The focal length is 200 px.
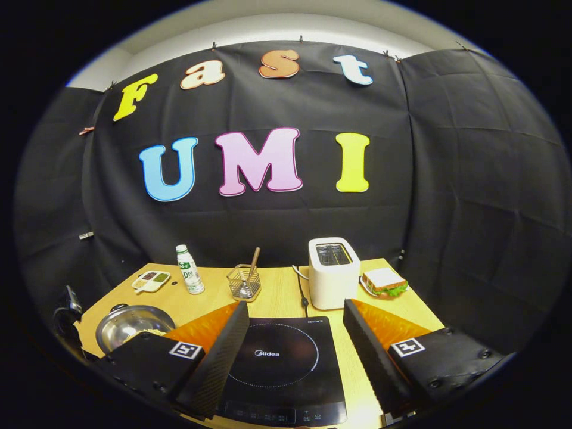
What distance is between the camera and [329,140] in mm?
812

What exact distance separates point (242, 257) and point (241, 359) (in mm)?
677

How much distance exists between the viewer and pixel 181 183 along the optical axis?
79.7 centimetres

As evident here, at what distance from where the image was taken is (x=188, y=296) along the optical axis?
58.0cm

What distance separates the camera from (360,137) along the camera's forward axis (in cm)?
81.0

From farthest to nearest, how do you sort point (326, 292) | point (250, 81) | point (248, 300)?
1. point (250, 81)
2. point (248, 300)
3. point (326, 292)

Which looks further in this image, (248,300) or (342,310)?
(248,300)

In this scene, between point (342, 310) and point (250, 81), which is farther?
point (250, 81)

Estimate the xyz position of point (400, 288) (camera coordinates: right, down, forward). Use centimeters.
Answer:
(34.2, 24.9, 45.8)

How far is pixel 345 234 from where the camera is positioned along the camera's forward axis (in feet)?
2.991

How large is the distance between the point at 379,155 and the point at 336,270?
710mm

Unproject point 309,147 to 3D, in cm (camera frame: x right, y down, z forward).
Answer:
(10.4, -34.6, 81.6)

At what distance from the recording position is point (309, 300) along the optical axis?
0.540 m

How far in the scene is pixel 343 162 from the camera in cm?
83.5

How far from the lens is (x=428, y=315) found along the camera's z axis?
0.342 metres

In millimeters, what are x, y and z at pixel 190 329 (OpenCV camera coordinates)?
(-60, 80, 86)

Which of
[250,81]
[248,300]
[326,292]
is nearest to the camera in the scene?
[326,292]

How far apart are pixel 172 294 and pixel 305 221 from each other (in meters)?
0.693

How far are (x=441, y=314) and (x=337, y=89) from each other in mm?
1474

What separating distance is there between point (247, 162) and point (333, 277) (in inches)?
25.47

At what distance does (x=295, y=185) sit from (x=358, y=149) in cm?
36.3

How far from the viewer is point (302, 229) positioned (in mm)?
901
